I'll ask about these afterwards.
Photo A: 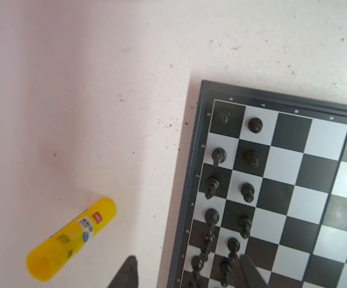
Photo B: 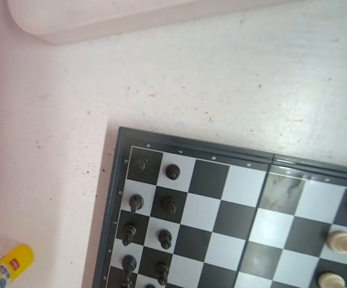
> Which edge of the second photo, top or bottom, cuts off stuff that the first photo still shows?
Bottom.
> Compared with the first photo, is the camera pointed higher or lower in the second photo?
Higher.
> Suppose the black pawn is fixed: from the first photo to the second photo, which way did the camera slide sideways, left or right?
Right.
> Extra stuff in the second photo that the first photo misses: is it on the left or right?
Right.
